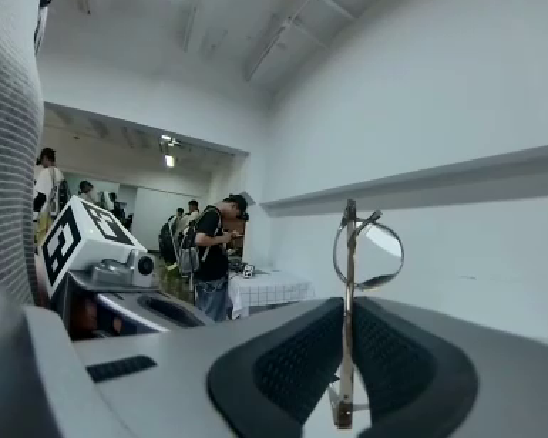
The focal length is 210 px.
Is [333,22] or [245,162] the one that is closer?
[333,22]

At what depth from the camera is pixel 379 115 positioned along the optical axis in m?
1.017

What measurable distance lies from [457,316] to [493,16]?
56.55 inches

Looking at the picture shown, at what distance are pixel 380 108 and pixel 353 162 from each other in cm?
36.2

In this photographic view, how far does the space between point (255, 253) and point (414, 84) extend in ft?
7.402

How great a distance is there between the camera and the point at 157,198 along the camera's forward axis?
5.786 metres

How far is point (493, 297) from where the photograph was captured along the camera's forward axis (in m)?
0.548

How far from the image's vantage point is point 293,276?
1.905 m

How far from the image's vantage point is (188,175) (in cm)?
597.6

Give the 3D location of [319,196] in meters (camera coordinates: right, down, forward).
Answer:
(0.354, -0.174, 1.675)

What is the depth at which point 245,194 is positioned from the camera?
8.582 feet

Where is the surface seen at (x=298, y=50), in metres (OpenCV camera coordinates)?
(0.139, -1.764, 1.890)

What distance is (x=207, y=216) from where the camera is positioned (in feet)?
5.787

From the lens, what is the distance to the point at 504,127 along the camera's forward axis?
1.401 feet

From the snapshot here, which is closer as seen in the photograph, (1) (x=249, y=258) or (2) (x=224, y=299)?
(2) (x=224, y=299)

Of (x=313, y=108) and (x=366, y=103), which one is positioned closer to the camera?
(x=366, y=103)

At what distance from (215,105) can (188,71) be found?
544 mm

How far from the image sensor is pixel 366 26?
1150mm

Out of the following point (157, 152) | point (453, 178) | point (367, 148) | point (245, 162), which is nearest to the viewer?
point (453, 178)

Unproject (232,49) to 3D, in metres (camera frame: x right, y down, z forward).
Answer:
(-0.633, -1.988, 2.228)

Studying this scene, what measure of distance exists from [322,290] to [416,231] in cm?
90.7

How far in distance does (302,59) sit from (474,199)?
2.252 m

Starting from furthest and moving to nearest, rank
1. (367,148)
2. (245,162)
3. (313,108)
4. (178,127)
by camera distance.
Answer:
(245,162) → (178,127) → (313,108) → (367,148)
